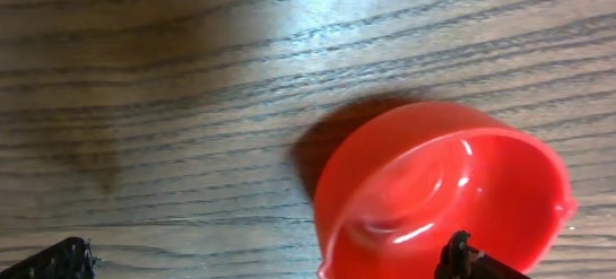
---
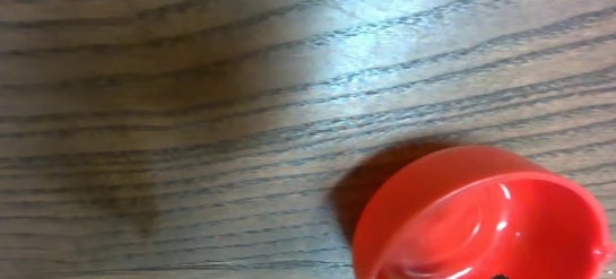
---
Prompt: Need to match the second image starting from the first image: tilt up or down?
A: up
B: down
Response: A

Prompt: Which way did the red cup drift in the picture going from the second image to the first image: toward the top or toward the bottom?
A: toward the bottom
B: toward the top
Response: B

